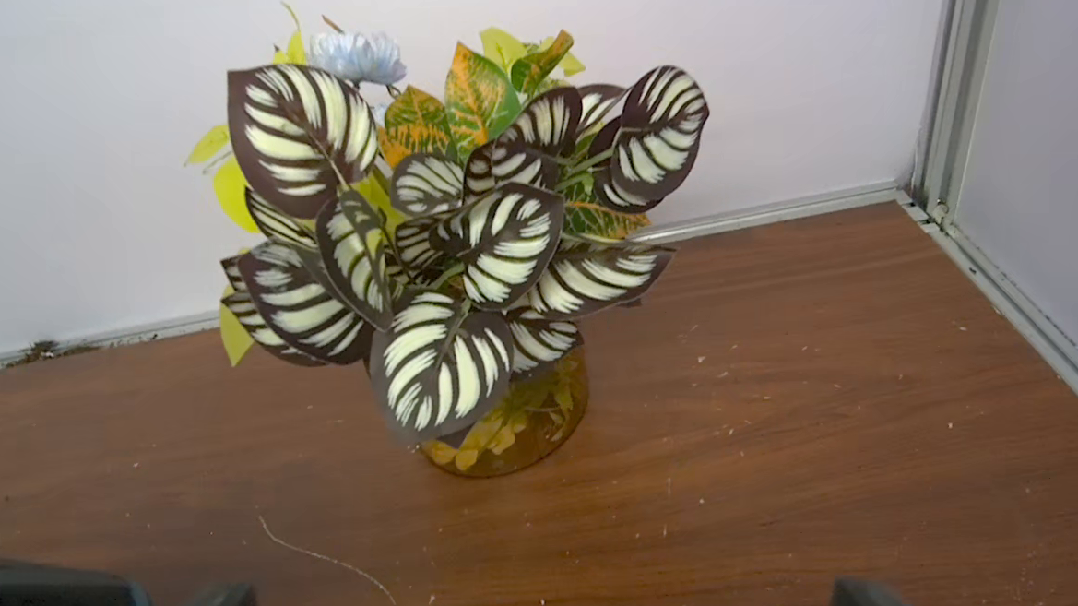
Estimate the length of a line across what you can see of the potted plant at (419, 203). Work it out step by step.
Real size ≈ 18.0 cm
Opposite edges: (228, 116), (632, 301)
Size in the image = sqrt((632 - 228)^2 + (301 - 116)^2) = 444 px
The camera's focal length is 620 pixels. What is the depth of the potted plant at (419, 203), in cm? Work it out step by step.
Depth = focal length * real size / size in the image = 620 * 18.0 / 444 = 25.1 cm
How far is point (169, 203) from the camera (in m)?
0.625
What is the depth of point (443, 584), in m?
0.397
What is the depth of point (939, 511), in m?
0.362
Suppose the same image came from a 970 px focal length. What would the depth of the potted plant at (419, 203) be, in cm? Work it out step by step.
Depth = focal length * real size / size in the image = 970 * 18.0 / 444 = 39.3 cm
